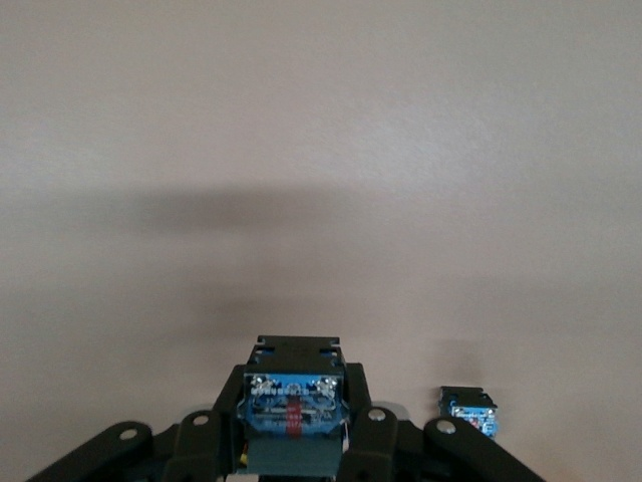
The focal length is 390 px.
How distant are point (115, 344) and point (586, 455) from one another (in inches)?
14.68

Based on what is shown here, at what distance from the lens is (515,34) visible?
250mm

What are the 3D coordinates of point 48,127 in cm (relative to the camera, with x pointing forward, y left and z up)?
(26.3, 18.8, 7.9)

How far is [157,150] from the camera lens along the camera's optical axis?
265 millimetres

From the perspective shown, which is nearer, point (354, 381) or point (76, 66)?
point (354, 381)

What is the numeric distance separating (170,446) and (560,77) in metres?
0.30

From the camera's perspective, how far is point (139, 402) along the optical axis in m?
0.30

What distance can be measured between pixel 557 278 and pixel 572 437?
12.9 cm

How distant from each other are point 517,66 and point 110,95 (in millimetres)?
271

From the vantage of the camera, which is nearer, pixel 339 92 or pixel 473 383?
pixel 339 92

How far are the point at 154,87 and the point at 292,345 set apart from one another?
0.21m

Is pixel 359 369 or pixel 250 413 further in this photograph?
pixel 359 369

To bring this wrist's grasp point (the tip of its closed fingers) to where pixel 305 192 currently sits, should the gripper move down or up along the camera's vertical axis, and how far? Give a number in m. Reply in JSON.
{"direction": "up", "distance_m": 0.094}

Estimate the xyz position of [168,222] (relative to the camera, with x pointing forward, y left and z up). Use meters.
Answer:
(0.273, 0.110, 0.014)

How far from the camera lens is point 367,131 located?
26.2cm

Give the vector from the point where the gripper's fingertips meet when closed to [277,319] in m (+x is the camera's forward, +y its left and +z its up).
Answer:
(0.121, 0.023, 0.003)

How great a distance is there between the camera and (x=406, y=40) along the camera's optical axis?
251 mm

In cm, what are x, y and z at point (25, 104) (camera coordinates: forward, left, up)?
(26.1, 20.2, 9.3)

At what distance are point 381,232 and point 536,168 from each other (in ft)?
0.38

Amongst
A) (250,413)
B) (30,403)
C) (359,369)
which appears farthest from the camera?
(30,403)

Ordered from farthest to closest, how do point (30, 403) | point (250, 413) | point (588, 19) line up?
point (30, 403) → point (588, 19) → point (250, 413)

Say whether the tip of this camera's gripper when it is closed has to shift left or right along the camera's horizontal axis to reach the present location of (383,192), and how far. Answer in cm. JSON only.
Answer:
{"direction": "right", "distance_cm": 5.2}

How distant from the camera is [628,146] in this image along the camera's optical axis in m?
0.26

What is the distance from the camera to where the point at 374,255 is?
0.28 meters

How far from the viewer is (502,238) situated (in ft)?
0.90

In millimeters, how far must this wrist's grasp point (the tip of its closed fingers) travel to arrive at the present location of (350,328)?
125

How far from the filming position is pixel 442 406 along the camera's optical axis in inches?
11.06
